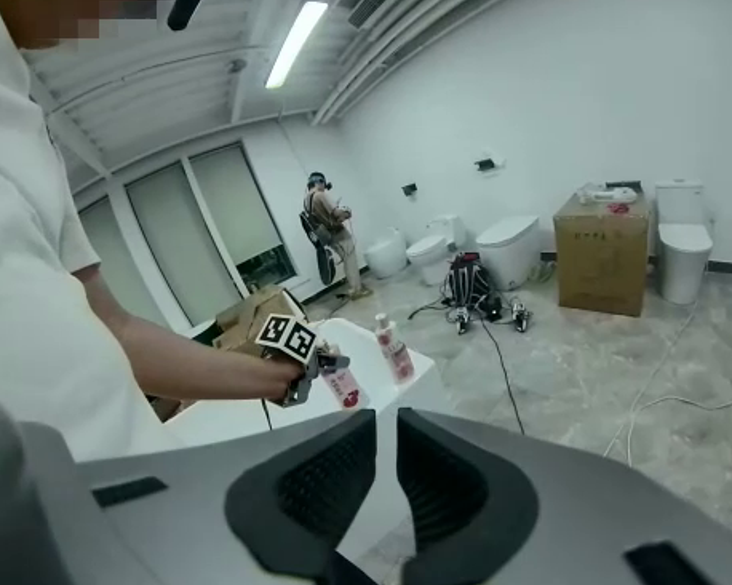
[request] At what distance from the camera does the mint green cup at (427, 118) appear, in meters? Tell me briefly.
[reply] I can't tell, because I don't see any mint green cup.
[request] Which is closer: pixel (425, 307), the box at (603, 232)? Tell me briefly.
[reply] Pretty sure it's the box at (603, 232).
